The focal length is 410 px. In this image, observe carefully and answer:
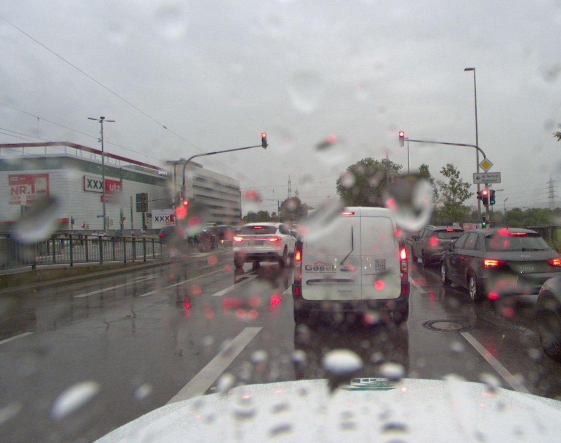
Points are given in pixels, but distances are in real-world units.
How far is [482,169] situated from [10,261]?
20.8m

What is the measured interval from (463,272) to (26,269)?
11.1m

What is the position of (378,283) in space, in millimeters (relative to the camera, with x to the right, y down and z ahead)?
(1436, 882, 5710)

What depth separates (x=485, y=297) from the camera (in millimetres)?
6851

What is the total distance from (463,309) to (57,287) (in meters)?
10.2

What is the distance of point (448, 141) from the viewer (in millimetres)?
21891

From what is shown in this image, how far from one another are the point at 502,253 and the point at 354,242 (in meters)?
3.08

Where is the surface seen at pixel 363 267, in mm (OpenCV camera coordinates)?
(1229, 661, 5761)

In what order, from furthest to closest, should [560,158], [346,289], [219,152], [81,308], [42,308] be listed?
[219,152] → [560,158] → [81,308] → [42,308] → [346,289]

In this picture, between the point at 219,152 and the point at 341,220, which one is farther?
the point at 219,152

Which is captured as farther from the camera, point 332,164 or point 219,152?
point 219,152

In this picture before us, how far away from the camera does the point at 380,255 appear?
5735 mm

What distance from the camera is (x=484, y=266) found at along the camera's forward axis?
6.83 meters

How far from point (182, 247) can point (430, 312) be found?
55.8ft

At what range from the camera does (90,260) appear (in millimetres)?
14507

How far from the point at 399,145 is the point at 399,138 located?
366 millimetres

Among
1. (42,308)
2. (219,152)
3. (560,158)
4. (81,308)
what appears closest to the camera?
(42,308)

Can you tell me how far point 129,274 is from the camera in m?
15.0

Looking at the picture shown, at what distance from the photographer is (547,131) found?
766 inches

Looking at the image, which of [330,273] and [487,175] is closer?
[330,273]

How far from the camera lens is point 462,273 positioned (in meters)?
6.93

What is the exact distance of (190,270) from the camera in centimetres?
2525

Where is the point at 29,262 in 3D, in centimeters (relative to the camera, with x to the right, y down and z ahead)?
(-622, 104, 1198)
